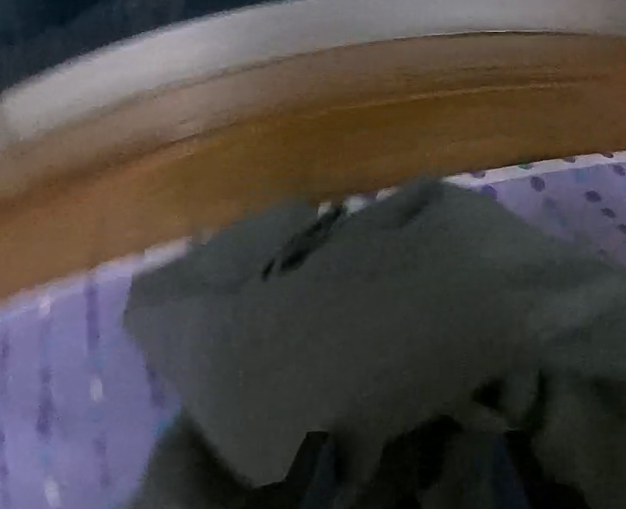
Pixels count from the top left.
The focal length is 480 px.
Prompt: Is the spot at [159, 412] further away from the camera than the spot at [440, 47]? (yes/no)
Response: no

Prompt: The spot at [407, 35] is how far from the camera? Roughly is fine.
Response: 39cm

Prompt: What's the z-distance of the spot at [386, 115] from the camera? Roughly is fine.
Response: 32cm

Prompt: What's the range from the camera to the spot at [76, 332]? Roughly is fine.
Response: 30cm

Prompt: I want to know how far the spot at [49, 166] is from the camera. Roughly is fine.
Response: 32cm

